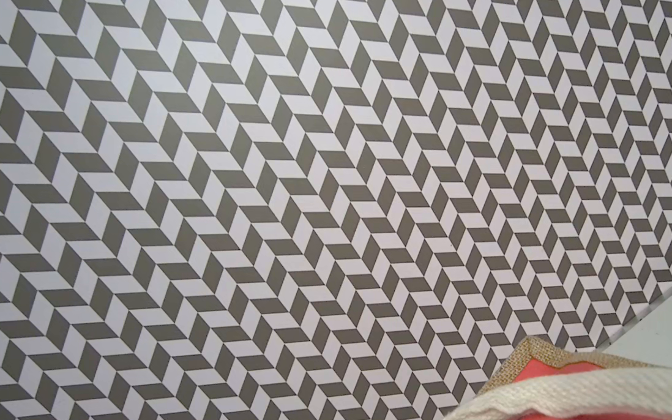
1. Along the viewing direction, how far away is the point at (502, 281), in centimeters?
Approx. 48 centimeters.
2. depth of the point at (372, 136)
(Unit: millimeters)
Approx. 469 millimeters.
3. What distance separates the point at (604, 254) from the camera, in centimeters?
Approx. 48 centimeters.
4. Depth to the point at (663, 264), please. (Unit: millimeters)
Approx. 489 millimeters.
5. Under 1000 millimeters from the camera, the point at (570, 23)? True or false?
True.
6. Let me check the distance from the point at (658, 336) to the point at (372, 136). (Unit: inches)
Approx. 16 inches.
